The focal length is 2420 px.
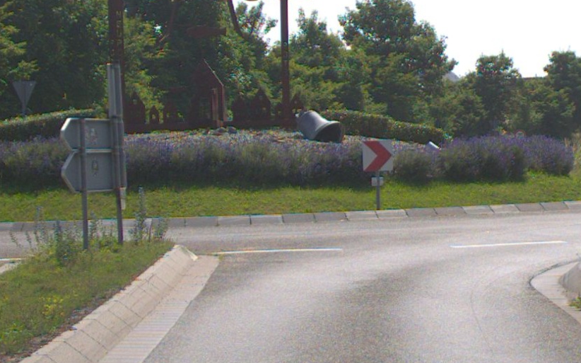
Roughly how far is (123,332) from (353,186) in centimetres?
2546

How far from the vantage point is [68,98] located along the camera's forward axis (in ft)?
260

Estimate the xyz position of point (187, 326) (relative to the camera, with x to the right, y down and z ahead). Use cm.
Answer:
(-78, 110, 1859)

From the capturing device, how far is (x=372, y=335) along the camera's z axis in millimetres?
17616

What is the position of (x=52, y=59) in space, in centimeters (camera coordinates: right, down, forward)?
(-772, -392, 7928)

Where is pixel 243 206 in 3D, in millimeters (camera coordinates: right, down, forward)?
(-801, 429, 41412)

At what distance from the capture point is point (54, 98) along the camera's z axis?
260 ft

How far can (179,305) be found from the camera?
21.6 m

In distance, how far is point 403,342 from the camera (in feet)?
55.6

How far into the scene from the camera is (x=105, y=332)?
54.8ft

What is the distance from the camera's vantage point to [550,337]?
17072 mm

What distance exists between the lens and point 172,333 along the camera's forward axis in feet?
58.5

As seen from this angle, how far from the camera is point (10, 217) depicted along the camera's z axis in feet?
139
